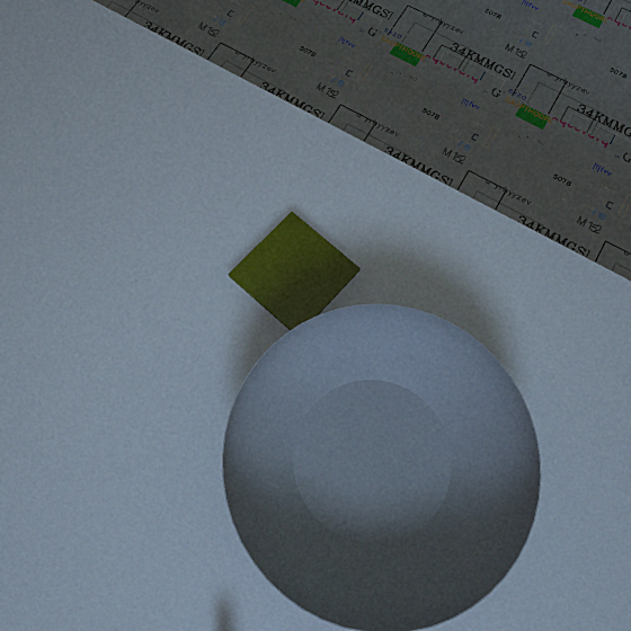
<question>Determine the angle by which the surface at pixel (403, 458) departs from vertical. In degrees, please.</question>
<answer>90 degrees</answer>
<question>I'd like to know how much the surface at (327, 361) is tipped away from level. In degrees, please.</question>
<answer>36 degrees</answer>
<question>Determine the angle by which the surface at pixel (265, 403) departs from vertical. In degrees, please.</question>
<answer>46 degrees</answer>
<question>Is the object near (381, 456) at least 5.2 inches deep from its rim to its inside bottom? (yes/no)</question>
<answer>no</answer>
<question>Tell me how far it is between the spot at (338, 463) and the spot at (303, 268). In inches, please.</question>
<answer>7.3 inches</answer>
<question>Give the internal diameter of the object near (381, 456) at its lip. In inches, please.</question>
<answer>9.8 inches</answer>
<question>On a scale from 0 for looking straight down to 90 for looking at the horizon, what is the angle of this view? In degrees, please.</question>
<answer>16 degrees</answer>
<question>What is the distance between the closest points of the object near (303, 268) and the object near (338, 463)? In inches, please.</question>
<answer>1.2 inches</answer>
